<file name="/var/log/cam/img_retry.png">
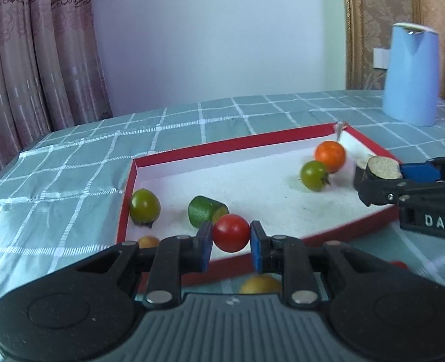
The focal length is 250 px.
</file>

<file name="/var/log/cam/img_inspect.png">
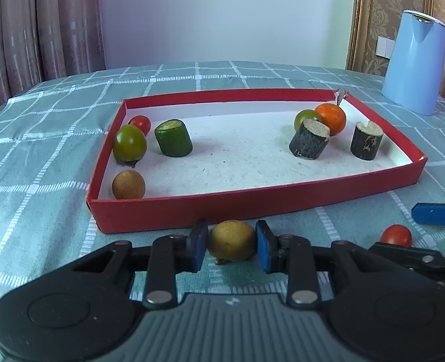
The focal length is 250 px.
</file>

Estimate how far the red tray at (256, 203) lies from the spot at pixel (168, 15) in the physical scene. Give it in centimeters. about 117.1 centimetres
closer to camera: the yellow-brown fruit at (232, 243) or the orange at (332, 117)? the yellow-brown fruit
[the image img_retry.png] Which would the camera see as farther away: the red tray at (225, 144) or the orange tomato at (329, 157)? the red tray
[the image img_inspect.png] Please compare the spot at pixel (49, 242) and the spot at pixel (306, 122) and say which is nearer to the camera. the spot at pixel (49, 242)
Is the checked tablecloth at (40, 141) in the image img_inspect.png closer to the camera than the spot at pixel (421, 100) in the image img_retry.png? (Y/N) Y
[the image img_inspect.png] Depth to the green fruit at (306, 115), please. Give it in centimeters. about 26.8 centimetres
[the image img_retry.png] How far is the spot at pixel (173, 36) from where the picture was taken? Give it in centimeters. about 103.5 centimetres
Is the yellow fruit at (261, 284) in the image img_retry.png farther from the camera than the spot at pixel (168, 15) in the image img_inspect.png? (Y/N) N
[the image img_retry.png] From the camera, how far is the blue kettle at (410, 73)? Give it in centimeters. about 39.5 centimetres
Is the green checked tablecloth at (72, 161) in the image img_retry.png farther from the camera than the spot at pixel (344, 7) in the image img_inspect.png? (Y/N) N
